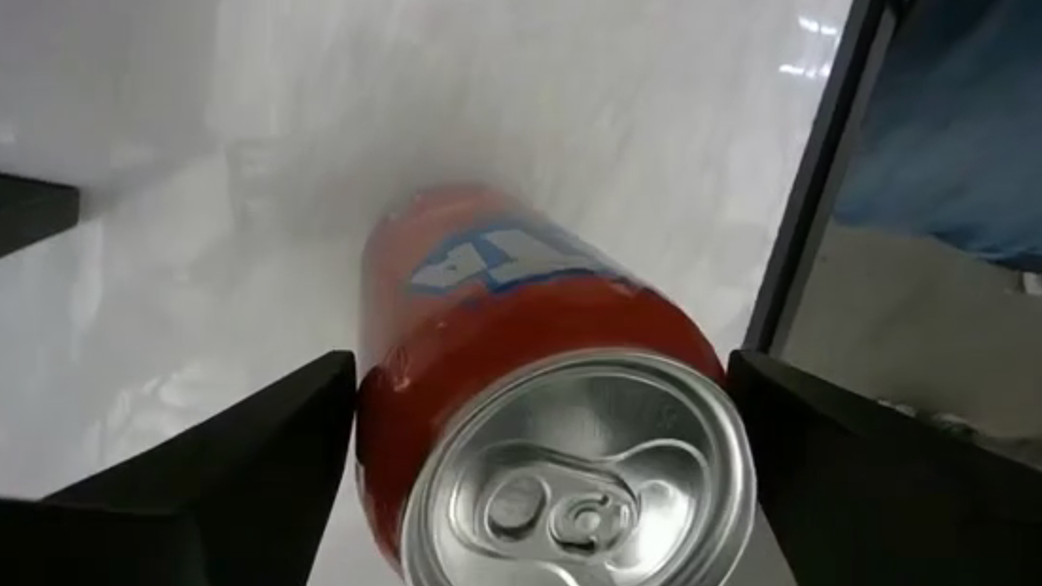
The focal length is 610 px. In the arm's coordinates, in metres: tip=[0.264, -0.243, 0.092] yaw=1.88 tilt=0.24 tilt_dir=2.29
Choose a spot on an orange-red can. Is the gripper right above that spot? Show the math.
Orange-red can: at (511, 303)
Going straight down, the gripper lands at: (535, 376)
Offset right in the picture ≈ -0.008 m
Offset up in the picture ≈ 0.020 m
Picture right, in the arm's axes = (cos(yaw), sin(yaw)) = (cos(1.88), sin(1.88)) = (-0.304, 0.953)
Picture up, in the arm's axes = (-sin(yaw), cos(yaw)) = (-0.953, -0.304)
Move = offset right × picture right + offset up × picture up = -0.008 × (-0.304, 0.953) + 0.020 × (-0.953, -0.304) = (-0.017, -0.014) m
New position = tip + move = (0.264, -0.243) + (-0.017, -0.014) = (0.247, -0.257) m
Distance to move = √((-0.017)² + (-0.014)²) = 0.022 m
Lined up (within 0.02 m)? 0.022 ≥ 0.02, so no
